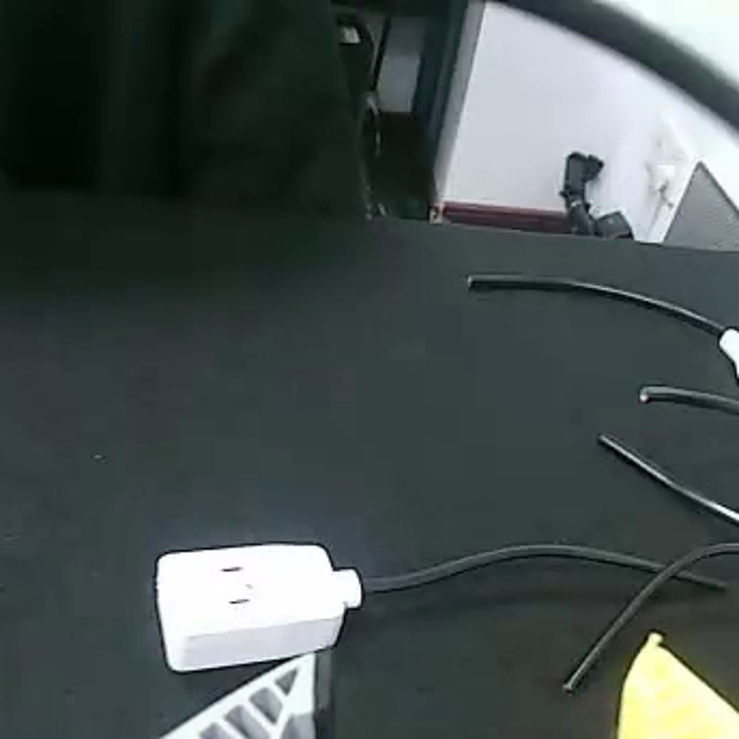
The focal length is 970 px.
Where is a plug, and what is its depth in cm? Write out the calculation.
Location: (258, 602)
Opposite edges: (160, 613), (359, 596)
Size in the image = sqrt((359 - 160)^2 + (613 - 596)^2) = 200 px
Physical size: about 5.6 cm
Depth = focal length * physical size / size in the image = 970 * 5.6 / 200 = 27.2 cm
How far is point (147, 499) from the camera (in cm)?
31.2
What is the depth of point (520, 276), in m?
0.432
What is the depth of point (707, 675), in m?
0.300
